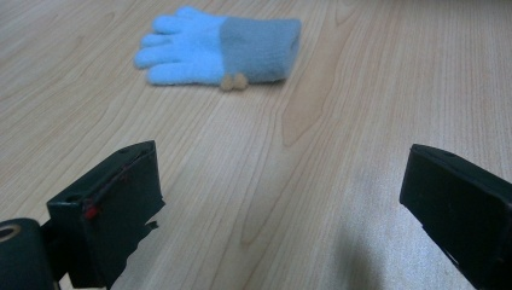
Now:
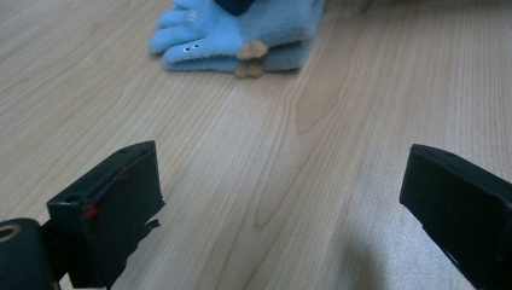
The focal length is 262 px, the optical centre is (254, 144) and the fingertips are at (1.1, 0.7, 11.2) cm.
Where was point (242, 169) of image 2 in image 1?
[228, 185]
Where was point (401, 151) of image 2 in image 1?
[386, 162]
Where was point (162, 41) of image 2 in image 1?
[146, 60]
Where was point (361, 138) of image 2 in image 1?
[347, 149]
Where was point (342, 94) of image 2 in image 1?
[327, 105]
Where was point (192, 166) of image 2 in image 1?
[180, 180]
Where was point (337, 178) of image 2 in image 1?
[323, 192]
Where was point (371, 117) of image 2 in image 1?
[356, 128]
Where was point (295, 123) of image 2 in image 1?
[280, 136]
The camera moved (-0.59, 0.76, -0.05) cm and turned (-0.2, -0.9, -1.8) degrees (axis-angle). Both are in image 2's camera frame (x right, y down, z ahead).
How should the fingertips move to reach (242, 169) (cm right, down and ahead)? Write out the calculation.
Same point in image 1: (228, 185)
Lens distortion: small
Without the rotation = (228, 185) rotated by (0.2, 0.9, 1.8) degrees = (231, 183)
Disparity in y = 183 - 169 = 14 px
Pixels from centre = 183 - 144 = 39 px
Depth = (focal length * move down - pixels from centre * move ahead) / disparity = (262 * 0.76 - 39 * (-0.05)) / 14 = (199.12 - (-1.95)) / 14 = 201.07 / 14 = 14.4 cm
Right of the camera = (x - centre x) * depth / focal length = (242 - 254) * 14.4 / 262 = -0.7 cm
Down from the camera = (y - centre y) * depth / focal length = (169 - 144) * 14.4 / 262 = 1.4 cm
From the fingertips = (right, down, depth) - fingertips = (-0.7, 1.4, 14.4) - (1.1, 0.7, 11.2) = (-1.8, 0.7, 3.2) cm
Would closing now pinch that exact spot? no
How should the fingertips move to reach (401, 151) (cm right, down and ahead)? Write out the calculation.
Same point in image 1: (386, 162)
Lens distortion: small
Without the rotation = (386, 162) rotated by (0.2, 0.9, 1.8) degrees = (391, 165)
Disparity in y = 165 - 151 = 14 px
Pixels from centre = 165 - 144 = 21 px
Depth = (focal length * move down - pixels from centre * move ahead) / disparity = (262 * 0.76 - 21 * (-0.05)) / 14 = (199.12 - (-1.05)) / 14 = 200.17 / 14 = 14.3 cm
Right of the camera = (x - centre x) * depth / focal length = (401 - 254) * 14.3 / 262 = 8.0 cm
Down from the camera = (y - centre y) * depth / focal length = (151 - 144) * 14.3 / 262 = 0.4 cm
From the fingertips = (right, down, depth) - fingertips = (8.0, 0.4, 14.3) - (1.1, 0.7, 11.2) = (6.9, -0.3, 3.1) cm
Would closing now pinch that exact spot? no
